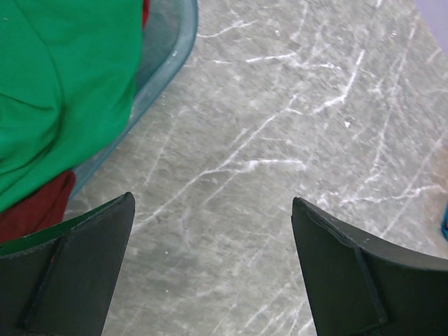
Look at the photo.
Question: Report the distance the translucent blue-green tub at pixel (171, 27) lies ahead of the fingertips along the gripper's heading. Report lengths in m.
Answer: 0.230 m

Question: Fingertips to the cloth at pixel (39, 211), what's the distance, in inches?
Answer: 4.1 in

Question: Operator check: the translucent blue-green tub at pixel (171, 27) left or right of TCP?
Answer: Left

